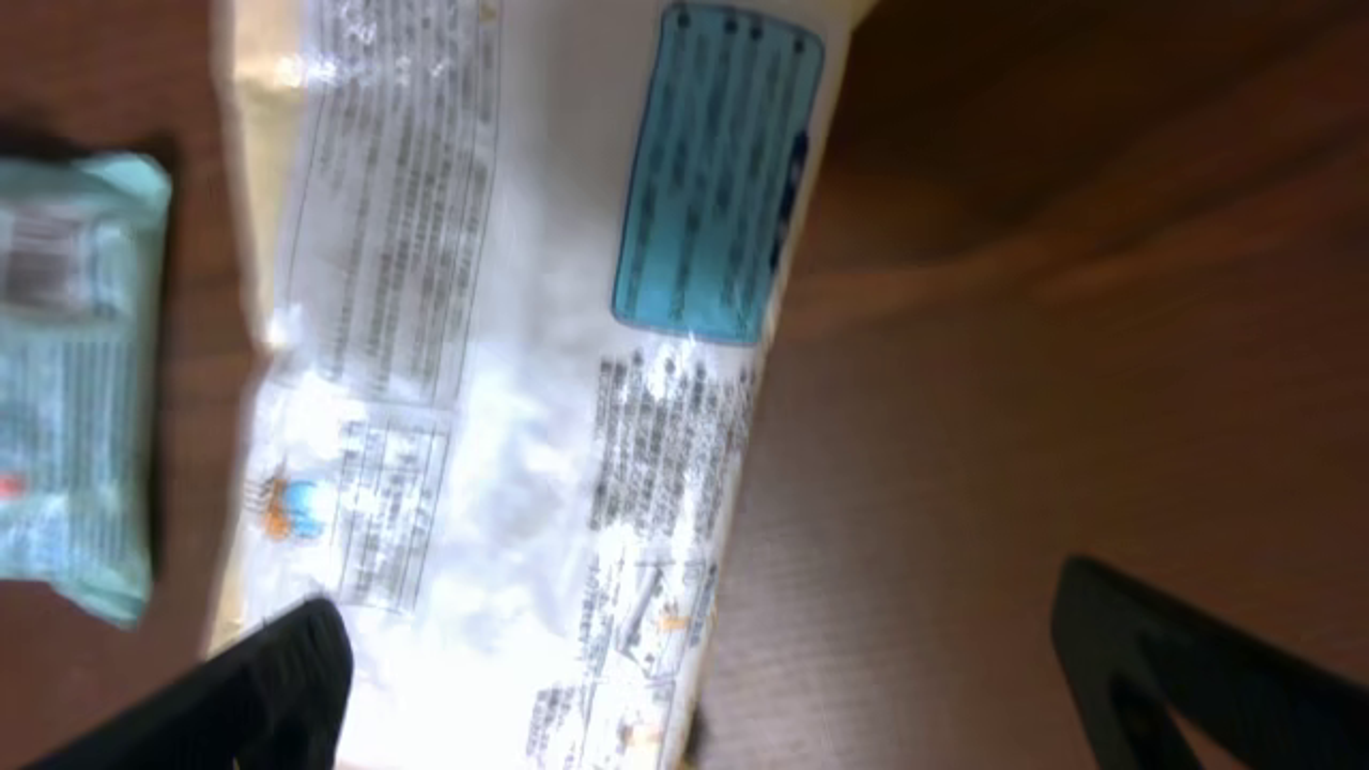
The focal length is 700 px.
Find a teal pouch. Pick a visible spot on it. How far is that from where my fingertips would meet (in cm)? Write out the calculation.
Where the fingertips would meet: at (676, 637), depth ≈ 9.5 cm
Teal pouch: at (82, 210), depth ≈ 16.9 cm
Forward = object depth - fingertip depth = 16.9 - 9.5 = 7.4 cm
Right of the fingertips ≈ -14.6 cm
Down from the fingertips ≈ -7.7 cm
Total distance = √(forward² + right² + down²) = √(7.4² + (-14.6)² + (-7.7)²) = 18.1 cm
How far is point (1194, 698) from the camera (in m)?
0.068
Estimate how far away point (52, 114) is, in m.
0.181
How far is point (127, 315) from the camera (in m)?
0.174
